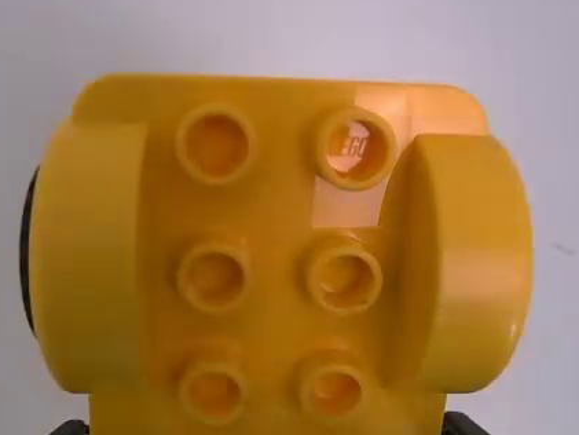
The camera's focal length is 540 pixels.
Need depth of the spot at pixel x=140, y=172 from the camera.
6.2 centimetres.
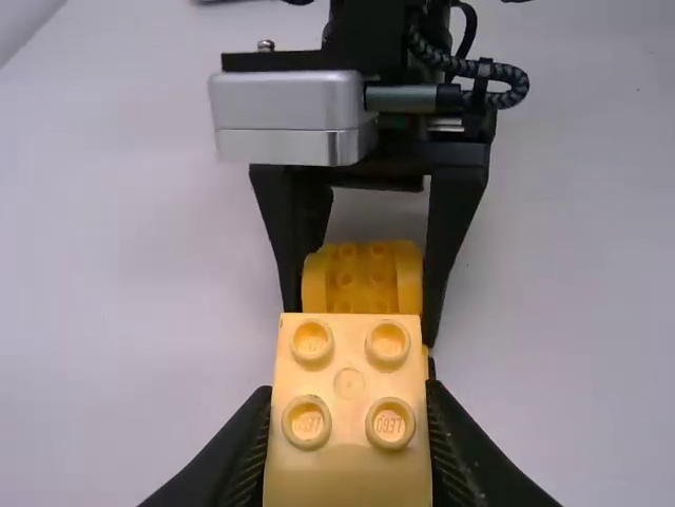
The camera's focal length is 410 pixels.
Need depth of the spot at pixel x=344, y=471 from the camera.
7.6 centimetres.
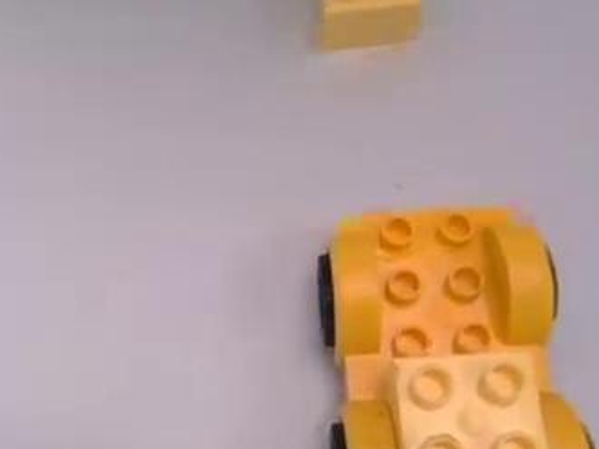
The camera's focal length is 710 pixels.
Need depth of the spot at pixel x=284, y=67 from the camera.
25.6 centimetres.
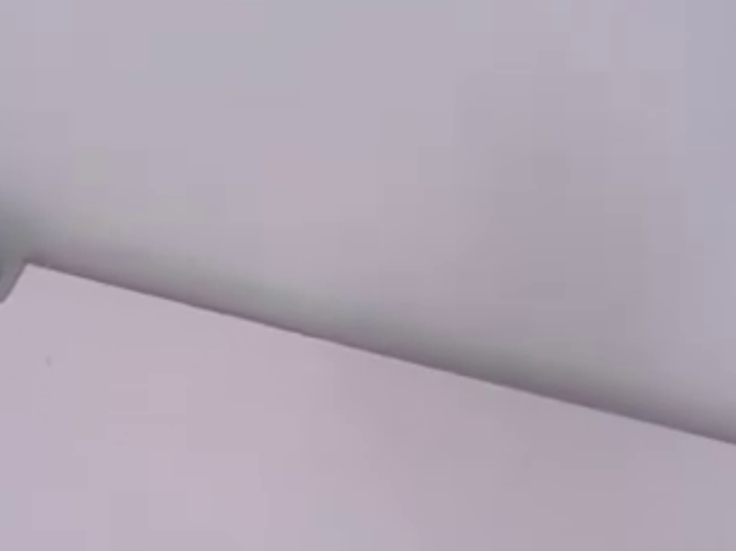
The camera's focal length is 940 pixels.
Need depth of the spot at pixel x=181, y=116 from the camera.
43.3 centimetres.
